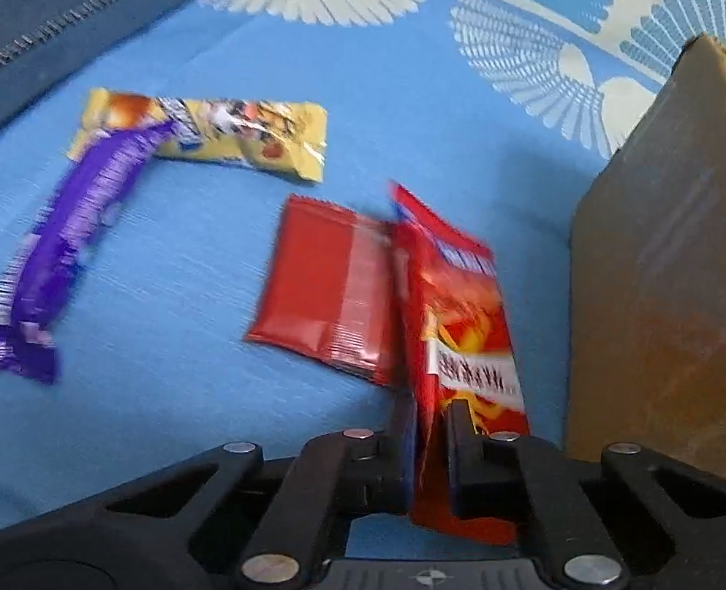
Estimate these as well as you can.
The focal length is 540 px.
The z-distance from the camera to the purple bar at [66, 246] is 7 inches.
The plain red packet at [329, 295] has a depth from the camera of 8 inches.
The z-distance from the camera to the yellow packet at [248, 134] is 9 inches.
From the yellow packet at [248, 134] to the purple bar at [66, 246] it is 4 inches.
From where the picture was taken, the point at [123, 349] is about 7 inches away.
